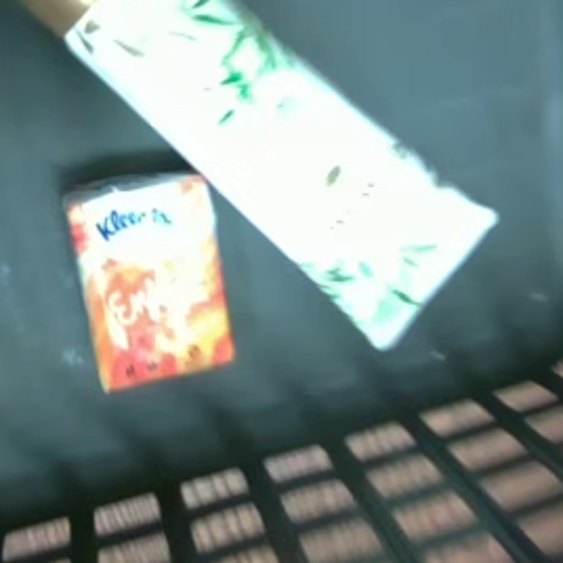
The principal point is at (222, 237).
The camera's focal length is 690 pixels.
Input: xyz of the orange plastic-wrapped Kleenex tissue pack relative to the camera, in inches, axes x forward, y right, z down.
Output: (9.8, -1.1, -0.3)
